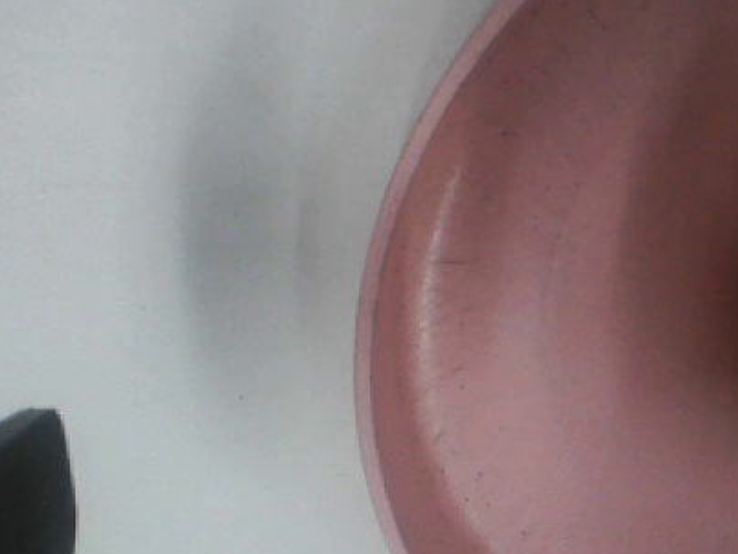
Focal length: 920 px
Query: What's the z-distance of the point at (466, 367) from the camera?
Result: The point at (466, 367) appears at a camera distance of 7.8 in.
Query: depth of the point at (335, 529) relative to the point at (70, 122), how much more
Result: Along the optical axis, the point at (335, 529) is offset behind the point at (70, 122) by 1.2 in.
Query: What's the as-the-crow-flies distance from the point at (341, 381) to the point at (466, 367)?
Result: Measured in 3D, the distance from the point at (341, 381) to the point at (466, 367) is 1.1 in.
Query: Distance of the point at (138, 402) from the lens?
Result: The photo places the point at (138, 402) at a depth of 7.6 in.
